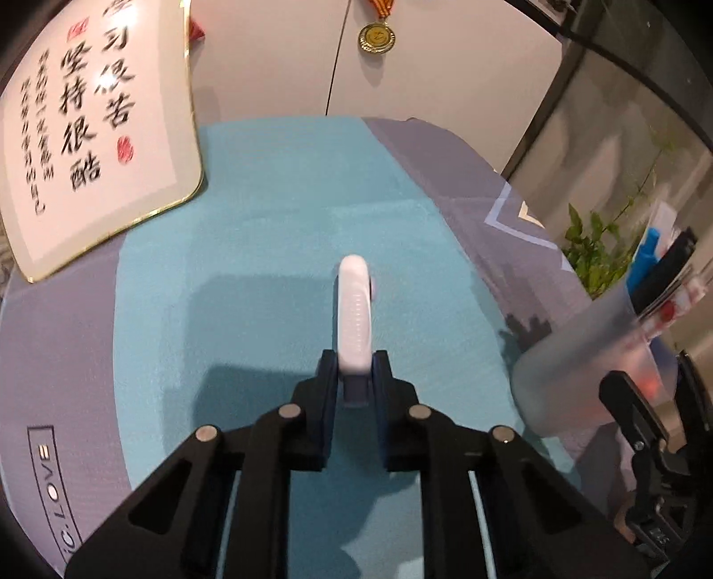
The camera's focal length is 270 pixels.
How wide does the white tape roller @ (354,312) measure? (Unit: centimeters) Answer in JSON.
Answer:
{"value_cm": 1.7}
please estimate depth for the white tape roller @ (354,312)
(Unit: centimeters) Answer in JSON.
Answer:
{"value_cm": 12.9}
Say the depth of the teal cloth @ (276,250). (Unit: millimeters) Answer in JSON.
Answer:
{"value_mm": 166}
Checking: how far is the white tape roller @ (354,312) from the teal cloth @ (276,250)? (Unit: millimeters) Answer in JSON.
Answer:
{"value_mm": 72}
